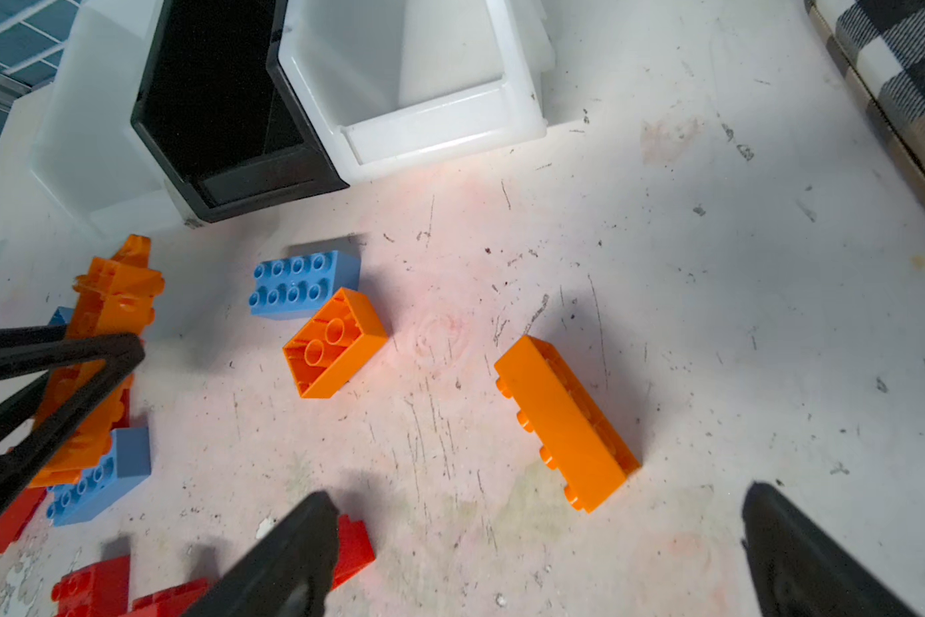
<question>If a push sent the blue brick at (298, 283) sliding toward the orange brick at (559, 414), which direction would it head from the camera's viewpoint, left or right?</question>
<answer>Right.</answer>
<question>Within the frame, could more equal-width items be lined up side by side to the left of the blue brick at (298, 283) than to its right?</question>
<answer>No.</answer>
